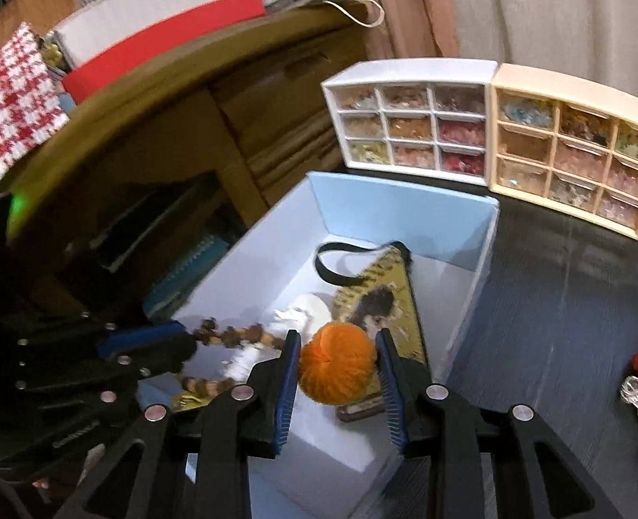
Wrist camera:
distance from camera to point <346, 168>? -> 363 mm
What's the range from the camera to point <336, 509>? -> 122 mm
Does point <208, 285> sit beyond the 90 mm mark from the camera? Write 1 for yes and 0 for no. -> 1
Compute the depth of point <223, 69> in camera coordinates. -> 271 mm
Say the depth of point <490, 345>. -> 160 mm
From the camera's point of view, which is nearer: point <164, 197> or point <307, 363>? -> point <307, 363>
